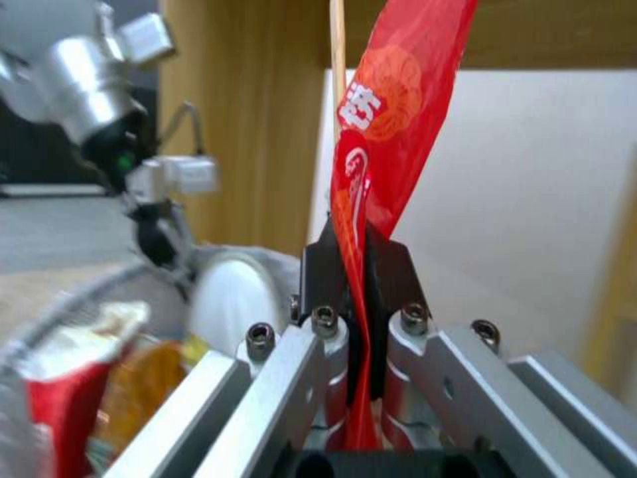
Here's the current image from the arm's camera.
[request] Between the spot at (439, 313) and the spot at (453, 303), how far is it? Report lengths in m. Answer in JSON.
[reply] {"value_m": 0.044}
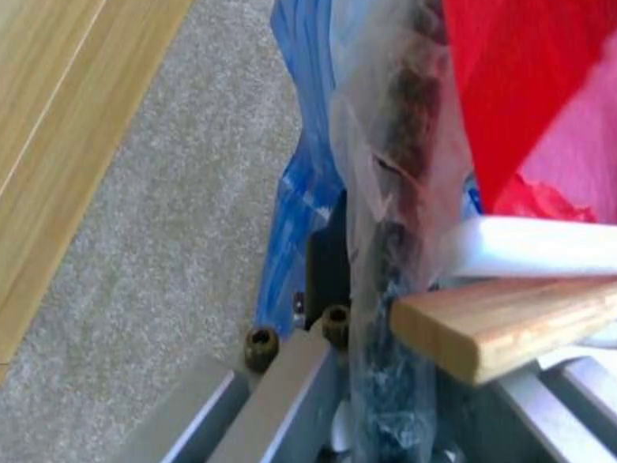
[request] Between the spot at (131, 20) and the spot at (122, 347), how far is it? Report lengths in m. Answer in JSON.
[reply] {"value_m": 0.224}
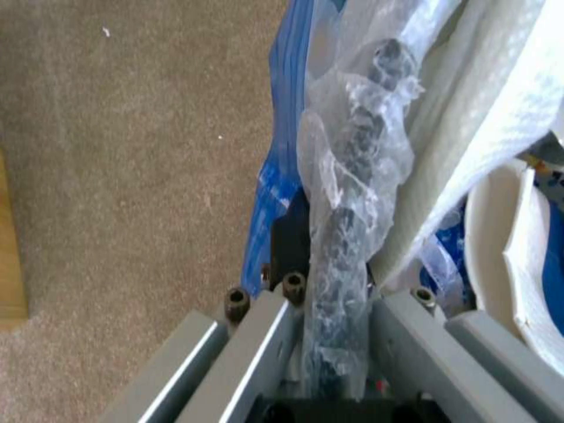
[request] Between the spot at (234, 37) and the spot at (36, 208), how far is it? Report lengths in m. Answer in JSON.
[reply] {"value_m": 0.357}
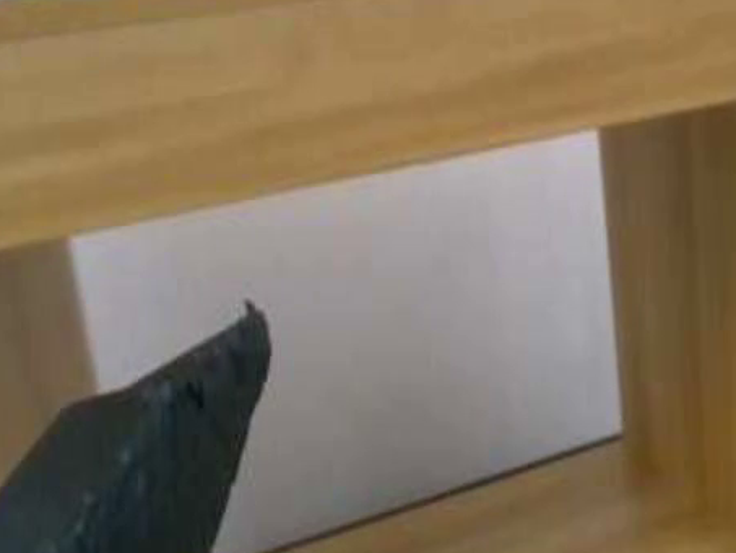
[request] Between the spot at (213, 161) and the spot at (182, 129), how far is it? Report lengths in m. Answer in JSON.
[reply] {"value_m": 0.017}
